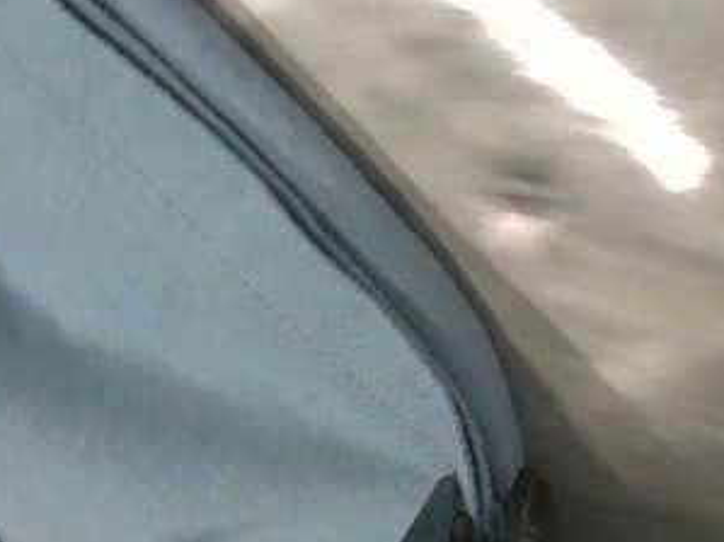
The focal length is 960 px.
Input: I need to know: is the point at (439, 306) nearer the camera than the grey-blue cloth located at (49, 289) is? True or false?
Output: True
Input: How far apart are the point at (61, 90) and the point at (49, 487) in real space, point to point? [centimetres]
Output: I get 7.8 centimetres.
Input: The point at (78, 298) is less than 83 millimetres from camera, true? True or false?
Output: False
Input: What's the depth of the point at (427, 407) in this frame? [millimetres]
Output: About 140 millimetres.
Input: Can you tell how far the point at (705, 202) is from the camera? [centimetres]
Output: It's about 10.9 centimetres away.
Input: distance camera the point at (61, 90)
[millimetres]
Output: I'd say 172 millimetres.
